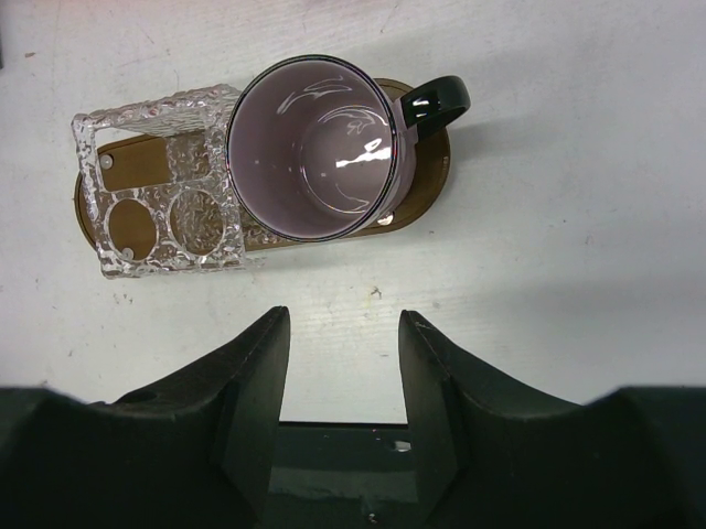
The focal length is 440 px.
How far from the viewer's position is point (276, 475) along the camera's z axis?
1.233 feet

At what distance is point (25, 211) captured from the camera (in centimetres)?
41.3

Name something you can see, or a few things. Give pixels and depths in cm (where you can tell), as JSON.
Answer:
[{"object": "clear glass holder", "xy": [166, 182]}, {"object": "pink mug", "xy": [316, 144], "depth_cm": 28.0}, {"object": "tray", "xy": [426, 189], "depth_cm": 27.7}]

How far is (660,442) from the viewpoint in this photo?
31 millimetres

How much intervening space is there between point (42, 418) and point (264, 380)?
0.234 ft

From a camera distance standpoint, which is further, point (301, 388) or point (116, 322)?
point (116, 322)

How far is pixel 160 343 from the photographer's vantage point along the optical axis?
391 mm

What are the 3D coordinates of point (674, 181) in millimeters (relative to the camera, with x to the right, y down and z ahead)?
(197, -50, 261)

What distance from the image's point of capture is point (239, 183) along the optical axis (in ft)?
0.730

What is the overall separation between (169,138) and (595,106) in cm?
29.3

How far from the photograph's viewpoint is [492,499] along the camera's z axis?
0.198 ft

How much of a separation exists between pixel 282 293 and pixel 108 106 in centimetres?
22.1

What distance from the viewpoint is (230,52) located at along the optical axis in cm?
33.0

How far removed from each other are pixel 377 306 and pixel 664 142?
211mm

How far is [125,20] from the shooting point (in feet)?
1.151

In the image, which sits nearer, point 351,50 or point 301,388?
point 351,50

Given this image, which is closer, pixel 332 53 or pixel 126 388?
pixel 332 53

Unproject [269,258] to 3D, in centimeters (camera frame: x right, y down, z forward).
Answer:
(-6.5, -0.4, 34.6)
